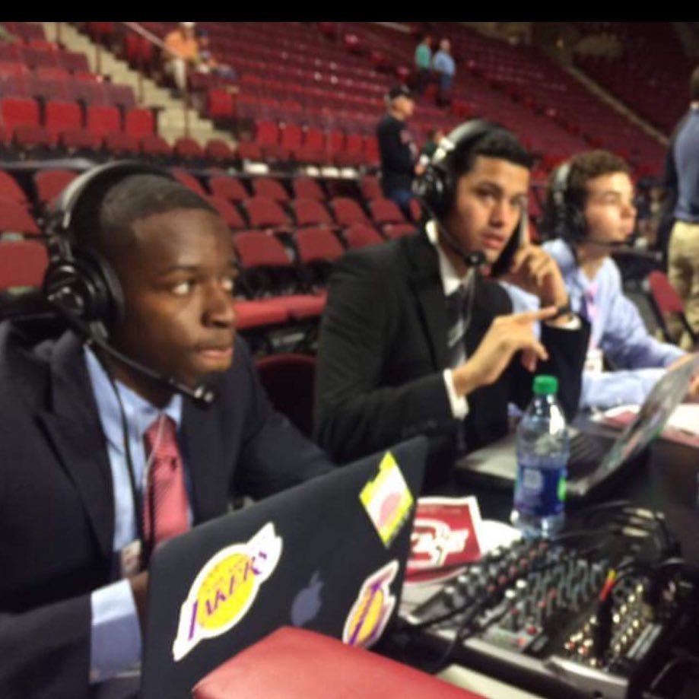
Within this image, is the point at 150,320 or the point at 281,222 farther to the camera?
the point at 281,222

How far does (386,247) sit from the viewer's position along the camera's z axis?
1.69 meters

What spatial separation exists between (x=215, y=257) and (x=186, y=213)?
0.06 m

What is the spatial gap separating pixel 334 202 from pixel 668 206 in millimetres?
2574

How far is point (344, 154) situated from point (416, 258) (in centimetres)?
628

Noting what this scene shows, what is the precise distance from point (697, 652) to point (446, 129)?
9.51 m

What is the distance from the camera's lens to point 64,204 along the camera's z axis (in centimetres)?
103

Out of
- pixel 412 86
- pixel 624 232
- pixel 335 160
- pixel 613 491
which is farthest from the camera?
pixel 412 86

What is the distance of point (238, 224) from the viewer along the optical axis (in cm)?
516

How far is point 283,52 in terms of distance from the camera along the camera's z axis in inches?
411

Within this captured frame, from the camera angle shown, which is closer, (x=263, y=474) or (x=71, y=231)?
(x=71, y=231)

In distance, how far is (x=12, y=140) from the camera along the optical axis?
5.66 m

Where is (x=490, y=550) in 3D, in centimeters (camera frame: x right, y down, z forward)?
(18, 25, 105)

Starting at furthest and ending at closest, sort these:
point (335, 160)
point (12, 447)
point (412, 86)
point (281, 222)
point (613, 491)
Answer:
point (412, 86)
point (335, 160)
point (281, 222)
point (613, 491)
point (12, 447)

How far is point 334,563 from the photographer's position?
29.9 inches

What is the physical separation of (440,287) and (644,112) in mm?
15004

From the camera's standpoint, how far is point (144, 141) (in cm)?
631

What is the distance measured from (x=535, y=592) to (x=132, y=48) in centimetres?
870

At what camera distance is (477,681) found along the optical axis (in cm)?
81

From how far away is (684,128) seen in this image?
362cm

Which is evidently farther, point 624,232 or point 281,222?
point 281,222

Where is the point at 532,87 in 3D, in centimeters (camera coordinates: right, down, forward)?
(307, -441, 1417)

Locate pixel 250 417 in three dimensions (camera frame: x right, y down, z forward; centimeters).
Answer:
(-16, 11, 132)
